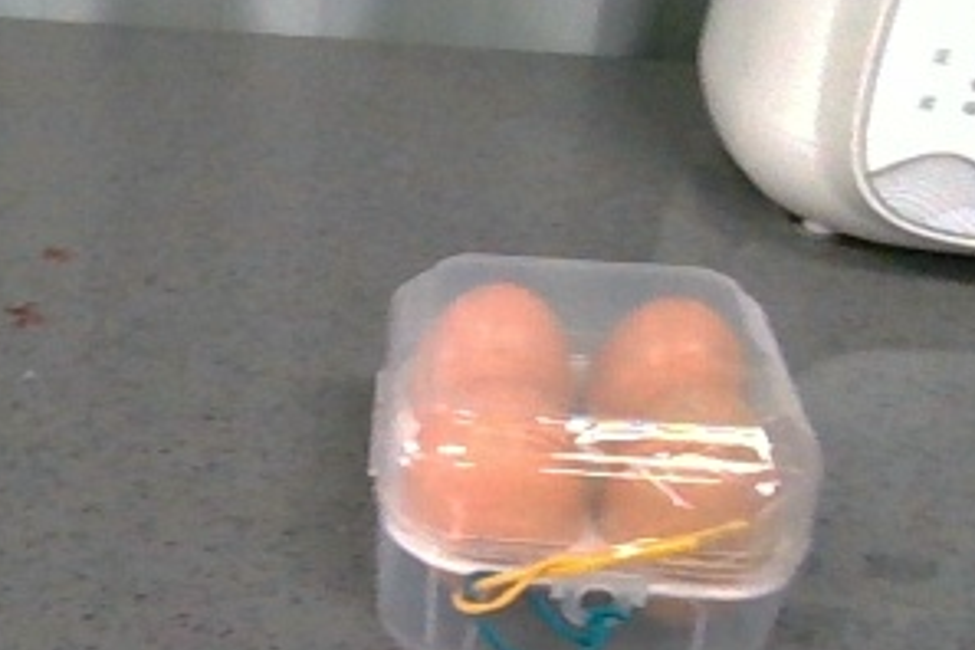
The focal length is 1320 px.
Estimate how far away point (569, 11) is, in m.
0.699
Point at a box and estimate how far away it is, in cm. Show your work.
Position in the image: (595, 448)
Opposite edges: (374, 449), (815, 486)
Size in the image = sqrt((815 - 374)^2 + (486 - 449)^2) = 443 px
Actual size ≈ 9.6 cm
Distance from the camera = focal length * actual size / size in the image = 1320 * 9.6 / 443 = 28.6 cm
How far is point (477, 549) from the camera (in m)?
0.287
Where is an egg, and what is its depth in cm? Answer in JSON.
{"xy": [668, 346], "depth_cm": 31.7}
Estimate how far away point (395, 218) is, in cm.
51.9
